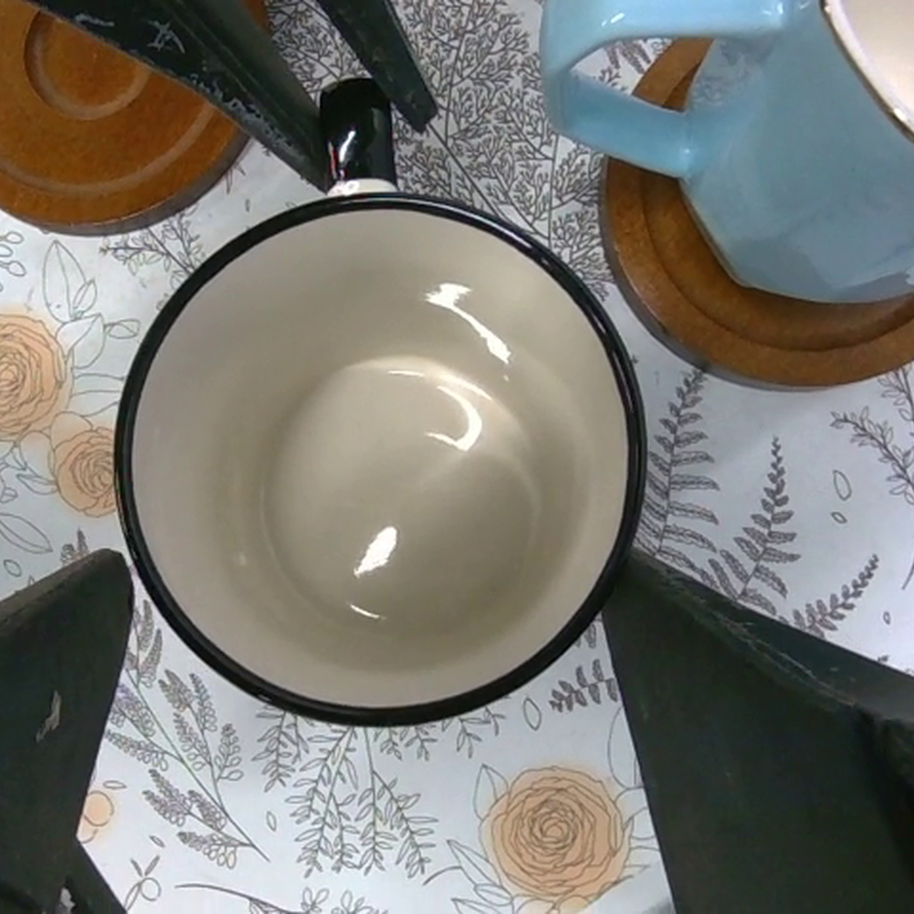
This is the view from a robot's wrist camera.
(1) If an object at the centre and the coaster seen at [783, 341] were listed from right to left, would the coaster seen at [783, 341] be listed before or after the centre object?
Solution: before
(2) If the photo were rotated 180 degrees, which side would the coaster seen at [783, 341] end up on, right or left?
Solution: left
